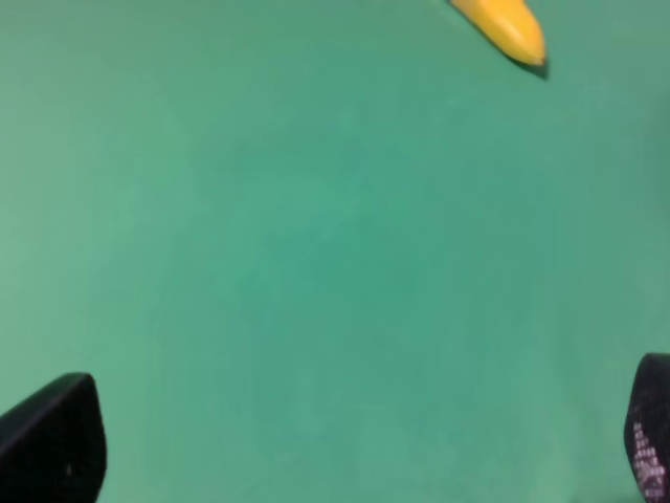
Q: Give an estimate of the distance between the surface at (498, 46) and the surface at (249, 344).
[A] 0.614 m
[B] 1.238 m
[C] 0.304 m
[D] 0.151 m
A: C
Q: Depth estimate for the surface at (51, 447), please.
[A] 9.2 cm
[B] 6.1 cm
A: A
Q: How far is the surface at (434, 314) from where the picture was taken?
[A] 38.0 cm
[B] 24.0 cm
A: A
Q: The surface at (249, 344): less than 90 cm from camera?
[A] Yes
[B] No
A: A
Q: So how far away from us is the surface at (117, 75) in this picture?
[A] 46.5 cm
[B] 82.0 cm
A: A
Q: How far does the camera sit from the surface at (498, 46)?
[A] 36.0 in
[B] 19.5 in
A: B
